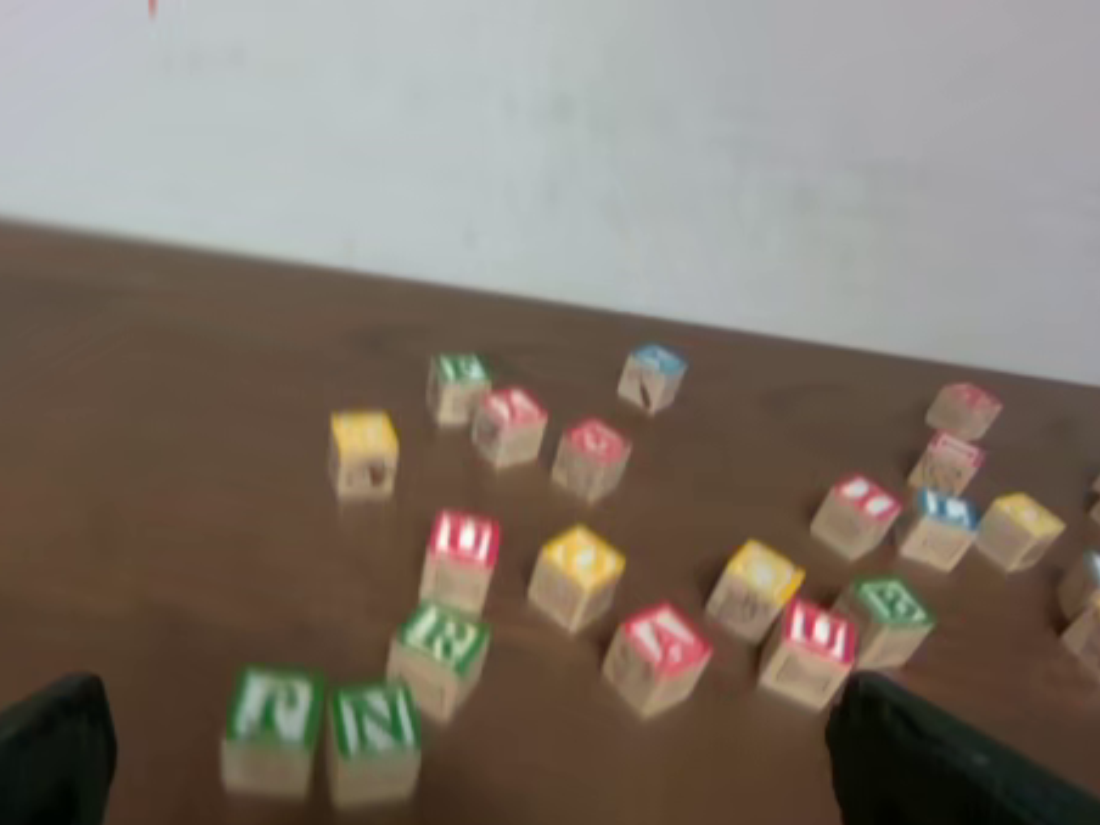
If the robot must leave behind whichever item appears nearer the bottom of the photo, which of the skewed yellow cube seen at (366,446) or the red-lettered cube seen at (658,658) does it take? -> The skewed yellow cube
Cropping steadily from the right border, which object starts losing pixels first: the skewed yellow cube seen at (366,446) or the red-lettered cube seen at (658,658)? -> The red-lettered cube
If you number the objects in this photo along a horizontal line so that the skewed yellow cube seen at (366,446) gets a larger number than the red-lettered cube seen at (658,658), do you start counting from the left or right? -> Right
